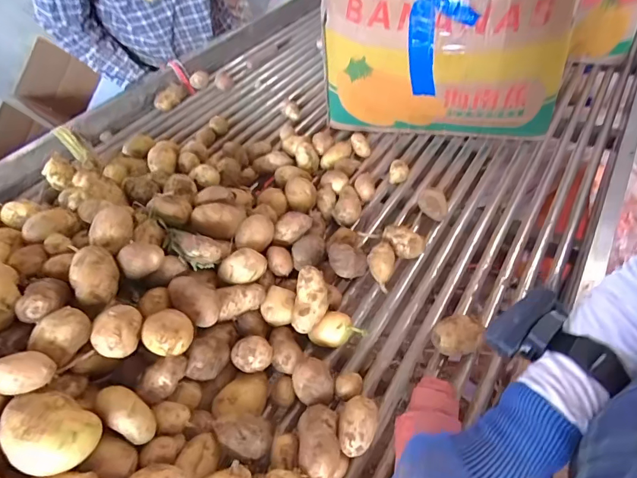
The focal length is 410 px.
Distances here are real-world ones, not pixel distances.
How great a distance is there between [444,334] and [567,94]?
0.760 metres

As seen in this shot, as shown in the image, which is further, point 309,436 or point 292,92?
point 292,92

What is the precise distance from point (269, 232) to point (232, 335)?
0.482ft

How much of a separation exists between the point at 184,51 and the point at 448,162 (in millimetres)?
838

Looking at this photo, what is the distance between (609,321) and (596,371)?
0.045m

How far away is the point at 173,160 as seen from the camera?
2.373 feet

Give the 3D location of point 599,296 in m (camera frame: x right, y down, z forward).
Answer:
(0.238, 0.049, 0.321)

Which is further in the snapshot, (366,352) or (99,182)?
(99,182)

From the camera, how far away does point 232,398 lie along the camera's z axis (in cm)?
46.2

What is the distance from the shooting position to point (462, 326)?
47.4 centimetres

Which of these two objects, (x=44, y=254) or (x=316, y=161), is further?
(x=316, y=161)

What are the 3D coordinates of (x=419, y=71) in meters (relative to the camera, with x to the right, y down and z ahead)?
(0.164, -0.267, 0.645)

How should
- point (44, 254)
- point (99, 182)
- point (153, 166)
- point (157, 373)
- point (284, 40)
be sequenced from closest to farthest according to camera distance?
point (157, 373)
point (44, 254)
point (99, 182)
point (153, 166)
point (284, 40)

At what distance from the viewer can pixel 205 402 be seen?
477 millimetres

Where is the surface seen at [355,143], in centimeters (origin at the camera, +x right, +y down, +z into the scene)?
(7.2, -17.8, 76.5)

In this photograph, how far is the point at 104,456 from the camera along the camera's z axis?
0.384 meters

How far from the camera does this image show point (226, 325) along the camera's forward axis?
0.529 m

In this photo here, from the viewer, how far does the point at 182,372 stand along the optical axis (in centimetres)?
44.2

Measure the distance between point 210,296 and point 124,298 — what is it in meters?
0.094

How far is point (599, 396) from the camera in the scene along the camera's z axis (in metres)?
0.276

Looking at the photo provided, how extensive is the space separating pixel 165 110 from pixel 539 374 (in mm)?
899

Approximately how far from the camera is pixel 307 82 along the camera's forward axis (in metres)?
0.957

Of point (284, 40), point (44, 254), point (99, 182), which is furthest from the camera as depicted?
point (284, 40)
